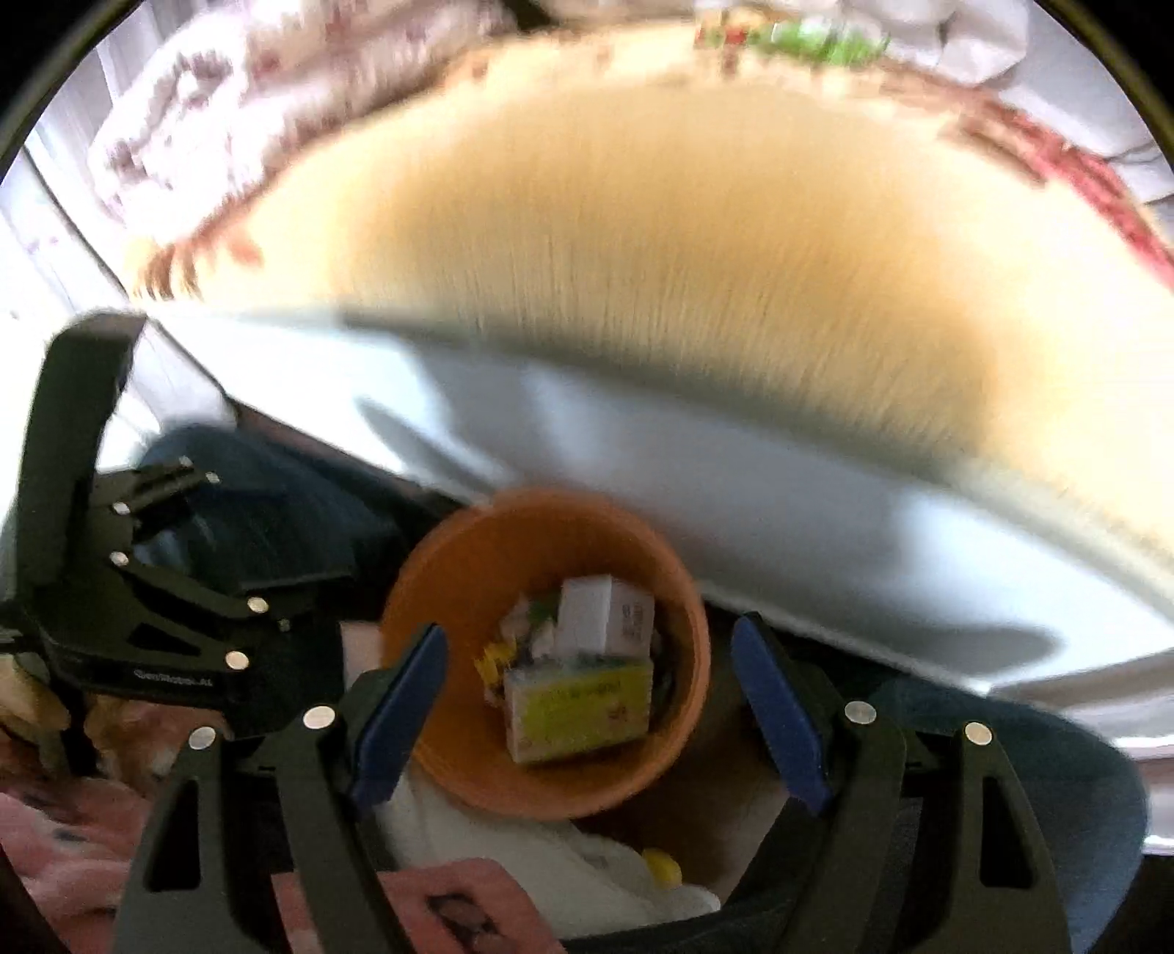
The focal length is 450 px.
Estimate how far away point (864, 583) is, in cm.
26.4
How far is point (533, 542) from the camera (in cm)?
38.3
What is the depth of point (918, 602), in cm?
24.8
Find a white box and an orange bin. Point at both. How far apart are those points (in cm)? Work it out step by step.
White box: at (605, 614), depth: about 35.4 cm
Orange bin: at (503, 551), depth: about 38.5 cm
Gap in the image plane: about 9.9 cm
Depth gap = 38.5 - 35.4 = 3.1 cm
Total distance = sqrt(gap in the image plane^2 + depth gap^2) = sqrt(9.9^2 + 3.1^2) = 10.4 cm
